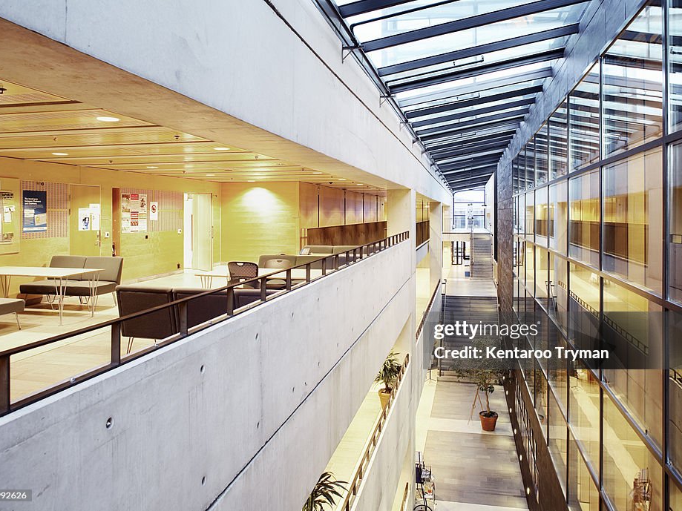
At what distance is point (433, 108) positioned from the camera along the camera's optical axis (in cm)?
1032

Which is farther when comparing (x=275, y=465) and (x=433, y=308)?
(x=433, y=308)

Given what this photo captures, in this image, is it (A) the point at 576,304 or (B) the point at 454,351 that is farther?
(B) the point at 454,351

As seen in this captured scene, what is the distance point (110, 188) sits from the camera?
1039cm

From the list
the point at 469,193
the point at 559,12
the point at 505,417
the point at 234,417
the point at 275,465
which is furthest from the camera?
the point at 469,193

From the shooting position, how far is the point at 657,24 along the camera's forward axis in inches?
159

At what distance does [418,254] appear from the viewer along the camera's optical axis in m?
18.7

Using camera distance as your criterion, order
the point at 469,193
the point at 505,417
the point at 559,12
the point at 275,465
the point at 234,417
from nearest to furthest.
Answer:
the point at 234,417 → the point at 275,465 → the point at 559,12 → the point at 505,417 → the point at 469,193

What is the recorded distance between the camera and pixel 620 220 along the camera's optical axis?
5222 millimetres

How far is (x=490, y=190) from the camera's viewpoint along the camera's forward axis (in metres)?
31.8

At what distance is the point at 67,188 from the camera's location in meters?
9.36

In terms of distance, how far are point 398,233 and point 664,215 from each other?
28.6ft

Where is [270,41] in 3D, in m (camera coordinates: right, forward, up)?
(-0.54, 3.94, 1.64)

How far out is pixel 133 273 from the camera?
11.3 meters

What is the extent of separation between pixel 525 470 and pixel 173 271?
10278 millimetres

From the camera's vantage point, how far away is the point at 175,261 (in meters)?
12.8

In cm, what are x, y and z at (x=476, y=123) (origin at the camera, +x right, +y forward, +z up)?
(320, 1217, 313)

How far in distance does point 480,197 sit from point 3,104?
150 ft

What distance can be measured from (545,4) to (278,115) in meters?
3.75

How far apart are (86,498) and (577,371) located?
6.74 m

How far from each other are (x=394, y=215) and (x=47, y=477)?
445 inches

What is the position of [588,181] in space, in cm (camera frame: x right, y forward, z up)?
(322, 665, 96)

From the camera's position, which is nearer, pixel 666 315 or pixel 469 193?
pixel 666 315
